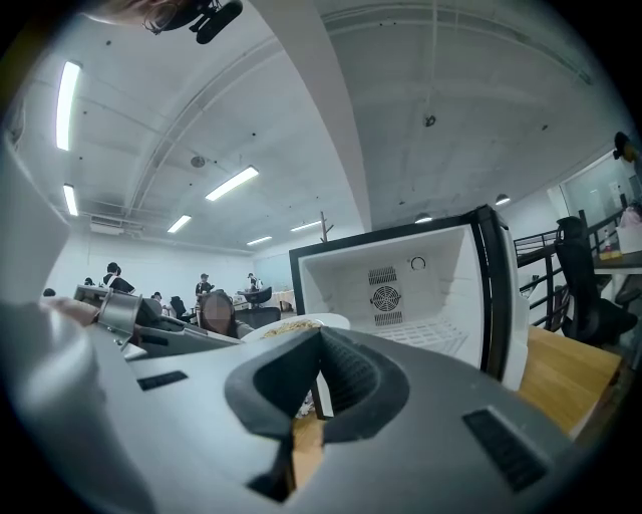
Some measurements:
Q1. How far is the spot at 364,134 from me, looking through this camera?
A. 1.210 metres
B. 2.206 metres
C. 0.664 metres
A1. B

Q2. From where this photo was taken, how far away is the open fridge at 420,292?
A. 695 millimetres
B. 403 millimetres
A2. B

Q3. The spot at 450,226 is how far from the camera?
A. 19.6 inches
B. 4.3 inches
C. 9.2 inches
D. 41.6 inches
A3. C

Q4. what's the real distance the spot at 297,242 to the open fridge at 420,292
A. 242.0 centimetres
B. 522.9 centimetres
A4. B

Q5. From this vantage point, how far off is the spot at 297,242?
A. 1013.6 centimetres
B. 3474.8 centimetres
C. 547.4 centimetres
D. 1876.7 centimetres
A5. C

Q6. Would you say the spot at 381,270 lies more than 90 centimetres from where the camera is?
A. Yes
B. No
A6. B

